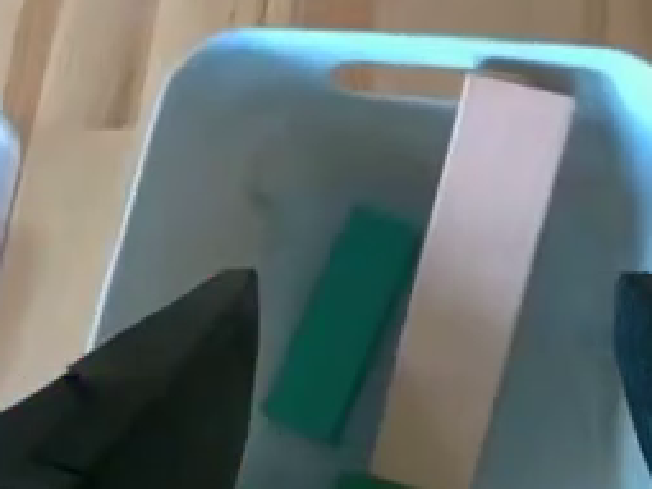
Please tell me the depth of the spot at pixel <597, 39> as seen from the camera.
Answer: The distance from the camera to the spot at pixel <597, 39> comes out to 11.7 in.
Please tell me the depth of the spot at pixel <124, 433> as seen from the camera.
Answer: The distance from the camera to the spot at pixel <124, 433> comes out to 2.6 in.
Please tell me the depth of the spot at pixel <553, 487> as seen from the camera.
Answer: The distance from the camera to the spot at pixel <553, 487> comes out to 9.8 in.
Please tell me the depth of the spot at pixel <121, 190> as seen from the camera.
Answer: The distance from the camera to the spot at pixel <121, 190> comes out to 12.4 in.
Please tell me the depth of the spot at pixel <499, 157> as seen from the camera.
Answer: The distance from the camera to the spot at pixel <499, 157> comes out to 8.0 in.
Please tell me the depth of the spot at pixel <359, 316> as seen from the camera.
Answer: The distance from the camera to the spot at pixel <359, 316> comes out to 10.3 in.
